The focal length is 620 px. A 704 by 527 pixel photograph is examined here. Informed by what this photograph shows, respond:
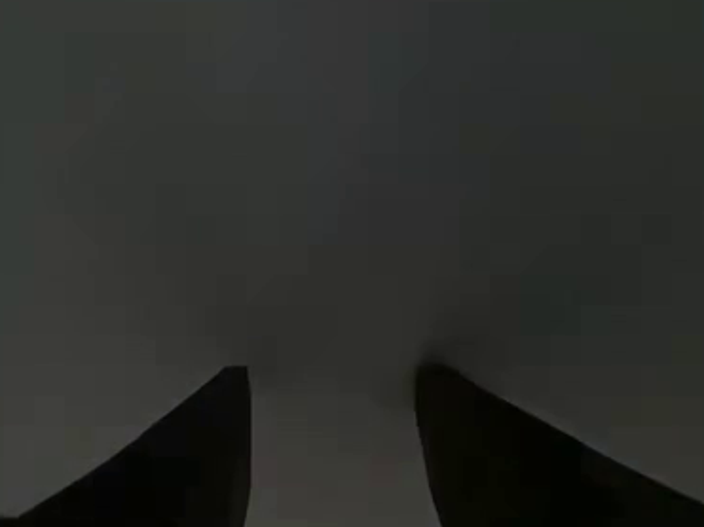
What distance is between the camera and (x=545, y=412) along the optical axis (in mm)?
110

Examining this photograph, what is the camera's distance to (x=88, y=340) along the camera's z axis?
11.4 centimetres

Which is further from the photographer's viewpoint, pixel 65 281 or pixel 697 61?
pixel 65 281

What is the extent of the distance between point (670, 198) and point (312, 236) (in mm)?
52

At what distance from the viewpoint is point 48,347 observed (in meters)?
0.116

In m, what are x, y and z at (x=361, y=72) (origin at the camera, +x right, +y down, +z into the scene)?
(0.001, -0.027, 0.089)

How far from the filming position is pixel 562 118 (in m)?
0.090

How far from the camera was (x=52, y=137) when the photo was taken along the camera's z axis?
9.7cm

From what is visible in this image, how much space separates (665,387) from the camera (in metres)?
0.106

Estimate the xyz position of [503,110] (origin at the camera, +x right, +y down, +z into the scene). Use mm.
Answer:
(21, -21, 90)

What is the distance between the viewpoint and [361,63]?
0.089 metres

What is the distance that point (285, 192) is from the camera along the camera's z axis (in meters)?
0.098

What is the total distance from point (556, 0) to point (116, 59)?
0.062 meters

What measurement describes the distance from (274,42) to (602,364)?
0.073 metres

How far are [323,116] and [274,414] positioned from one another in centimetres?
5.7

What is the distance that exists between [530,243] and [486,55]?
0.029 metres

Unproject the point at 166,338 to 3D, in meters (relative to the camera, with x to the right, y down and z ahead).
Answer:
(-0.035, 0.014, 0.112)

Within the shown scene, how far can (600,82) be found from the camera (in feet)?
0.286

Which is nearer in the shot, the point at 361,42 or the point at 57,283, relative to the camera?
the point at 361,42

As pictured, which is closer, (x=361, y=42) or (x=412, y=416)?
(x=361, y=42)

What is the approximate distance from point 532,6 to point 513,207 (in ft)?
0.091
